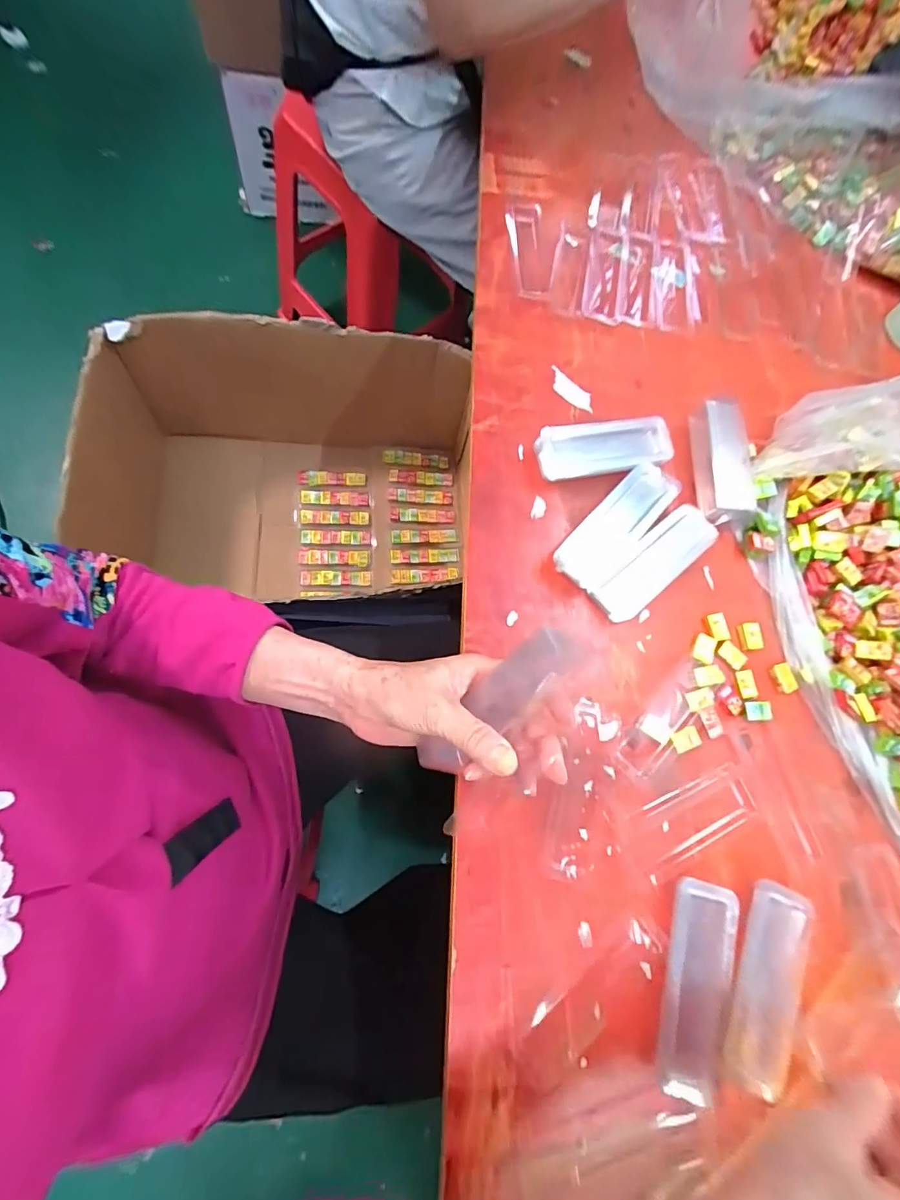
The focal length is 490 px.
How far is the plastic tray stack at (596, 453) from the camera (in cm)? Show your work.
Endpoints: (536, 456), (670, 439)
Real size ≈ 13.5 cm
Apparent size = sqrt((670 - 536)^2 + (456 - 439)^2) = 135 px
Distance from the camera = focal length * real size / apparent size = 490 * 13.5 / 135 = 49.0 cm
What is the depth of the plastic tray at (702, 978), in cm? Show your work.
Endpoints: (710, 883), (684, 1099)
Real size ≈ 16.4 cm
Apparent size = sqrt((710 - 684)^2 + (1099 - 883)^2) = 218 px
Distance from the camera = focal length * real size / apparent size = 490 * 16.4 / 218 = 36.9 cm
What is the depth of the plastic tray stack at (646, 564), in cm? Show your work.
Endpoints: (603, 611), (704, 517)
Real size ≈ 13.3 cm
Apparent size = sqrt((704 - 603)^2 + (611 - 517)^2) = 138 px
Distance from the camera = focal length * real size / apparent size = 490 * 13.3 / 138 = 47.2 cm
